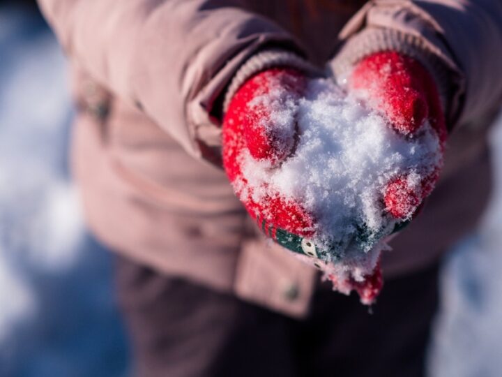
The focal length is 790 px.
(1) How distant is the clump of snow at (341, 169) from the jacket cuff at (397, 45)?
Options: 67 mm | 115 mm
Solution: 115 mm
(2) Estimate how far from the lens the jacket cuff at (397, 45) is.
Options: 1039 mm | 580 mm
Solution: 580 mm
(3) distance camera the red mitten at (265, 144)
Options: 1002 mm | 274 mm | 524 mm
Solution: 524 mm
